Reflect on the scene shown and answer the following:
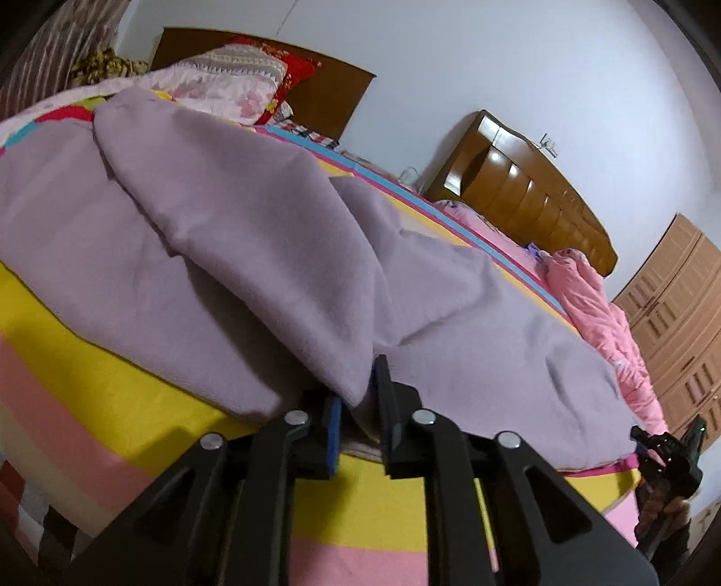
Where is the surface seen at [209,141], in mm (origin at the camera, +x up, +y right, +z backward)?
(107, -102, -150)

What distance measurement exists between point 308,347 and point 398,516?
0.106 metres

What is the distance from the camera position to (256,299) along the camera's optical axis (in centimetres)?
10.8

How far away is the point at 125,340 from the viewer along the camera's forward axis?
0.091m

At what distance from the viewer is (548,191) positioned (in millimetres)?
1382

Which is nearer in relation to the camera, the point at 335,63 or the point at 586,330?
the point at 586,330

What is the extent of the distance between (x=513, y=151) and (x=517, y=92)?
413 mm

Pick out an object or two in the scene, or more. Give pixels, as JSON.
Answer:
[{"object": "striped blanket", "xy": [112, 405]}]

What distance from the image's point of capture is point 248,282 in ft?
0.365

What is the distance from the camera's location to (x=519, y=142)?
4.099 ft

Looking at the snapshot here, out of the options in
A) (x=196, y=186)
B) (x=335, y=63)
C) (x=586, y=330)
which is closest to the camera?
(x=196, y=186)

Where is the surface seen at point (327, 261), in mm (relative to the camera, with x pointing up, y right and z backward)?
(16, -14, -123)

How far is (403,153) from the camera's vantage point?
1440 mm

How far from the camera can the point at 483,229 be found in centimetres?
118.0

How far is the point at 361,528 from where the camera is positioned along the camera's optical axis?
100 millimetres

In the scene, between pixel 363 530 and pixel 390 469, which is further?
pixel 363 530

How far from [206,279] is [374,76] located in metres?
1.556

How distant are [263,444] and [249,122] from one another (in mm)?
1060
